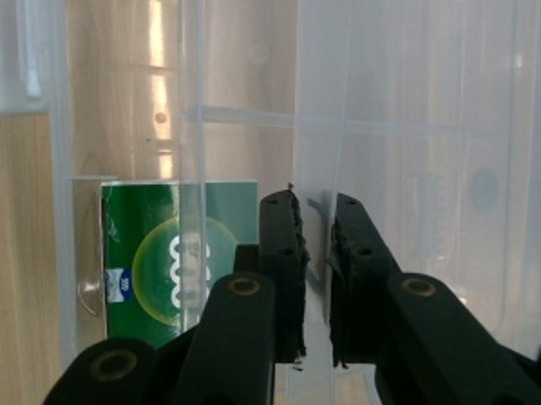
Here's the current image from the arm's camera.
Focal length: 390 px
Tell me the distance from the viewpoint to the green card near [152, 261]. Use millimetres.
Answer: 179
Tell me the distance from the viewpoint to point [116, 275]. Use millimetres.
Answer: 173
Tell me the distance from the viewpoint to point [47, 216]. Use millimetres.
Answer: 231
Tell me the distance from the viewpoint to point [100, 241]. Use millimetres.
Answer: 173
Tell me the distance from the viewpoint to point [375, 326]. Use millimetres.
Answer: 78
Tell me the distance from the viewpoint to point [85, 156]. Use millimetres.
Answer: 238
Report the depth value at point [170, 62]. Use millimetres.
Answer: 257
